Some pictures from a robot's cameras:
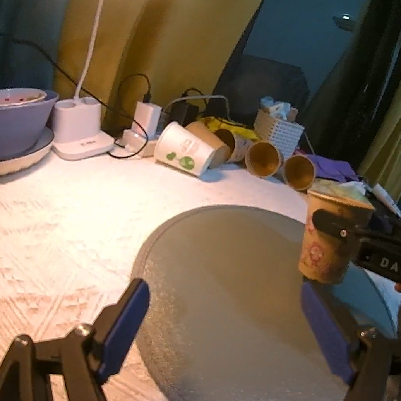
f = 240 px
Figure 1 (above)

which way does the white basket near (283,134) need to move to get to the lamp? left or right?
left
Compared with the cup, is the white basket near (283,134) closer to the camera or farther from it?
farther
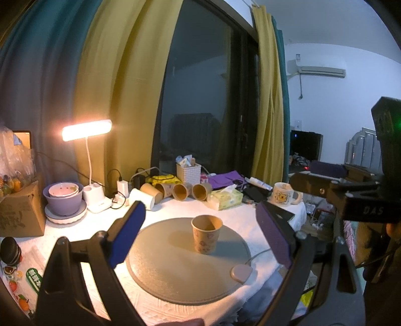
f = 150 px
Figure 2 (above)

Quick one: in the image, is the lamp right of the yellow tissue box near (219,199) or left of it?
left
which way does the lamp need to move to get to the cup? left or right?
right
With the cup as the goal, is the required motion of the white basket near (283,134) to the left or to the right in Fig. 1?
left
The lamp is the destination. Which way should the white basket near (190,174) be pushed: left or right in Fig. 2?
left
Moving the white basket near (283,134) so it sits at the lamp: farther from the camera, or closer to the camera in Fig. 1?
closer
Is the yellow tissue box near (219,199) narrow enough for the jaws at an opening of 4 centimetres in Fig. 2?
No.
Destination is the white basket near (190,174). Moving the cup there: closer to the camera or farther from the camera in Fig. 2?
farther
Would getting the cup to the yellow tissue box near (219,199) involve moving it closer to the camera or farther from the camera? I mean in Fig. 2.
farther
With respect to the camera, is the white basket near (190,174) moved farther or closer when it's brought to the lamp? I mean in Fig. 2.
closer
